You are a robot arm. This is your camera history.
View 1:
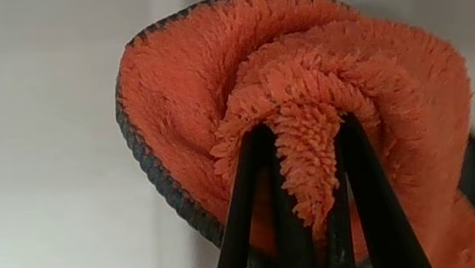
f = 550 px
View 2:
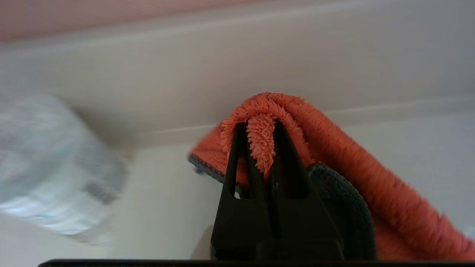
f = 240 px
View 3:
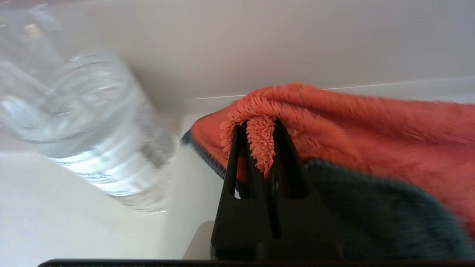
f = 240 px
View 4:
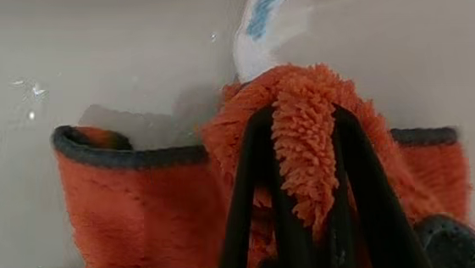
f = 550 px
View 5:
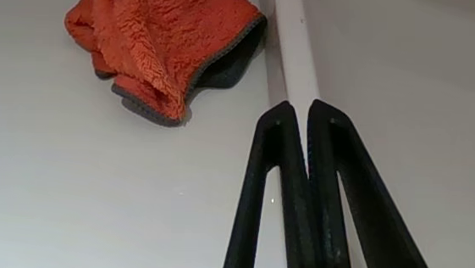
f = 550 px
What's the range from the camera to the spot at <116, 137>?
Around 32.4 cm.

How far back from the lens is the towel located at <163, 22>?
About 32.3 cm.

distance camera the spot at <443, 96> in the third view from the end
It's 20.0 cm away.

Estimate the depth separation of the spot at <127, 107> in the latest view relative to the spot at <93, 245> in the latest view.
5.7 cm more distance.

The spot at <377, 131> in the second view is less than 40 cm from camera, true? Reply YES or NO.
YES

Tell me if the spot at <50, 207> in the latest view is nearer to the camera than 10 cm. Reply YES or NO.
NO

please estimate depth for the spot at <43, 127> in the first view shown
Roughly 31.0 cm from the viewpoint.

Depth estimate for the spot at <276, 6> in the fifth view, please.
30.8 cm or so.

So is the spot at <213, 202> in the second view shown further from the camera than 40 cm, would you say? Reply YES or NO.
NO

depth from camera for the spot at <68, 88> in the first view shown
Approximately 31.2 cm.

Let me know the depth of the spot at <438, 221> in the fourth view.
Roughly 13.4 cm.

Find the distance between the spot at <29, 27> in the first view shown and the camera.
Close to 32.6 cm.

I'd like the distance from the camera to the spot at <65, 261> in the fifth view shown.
The spot at <65, 261> in the fifth view shown sits about 27.5 cm away.

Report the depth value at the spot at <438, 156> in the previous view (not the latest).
Its depth is about 16.0 cm.

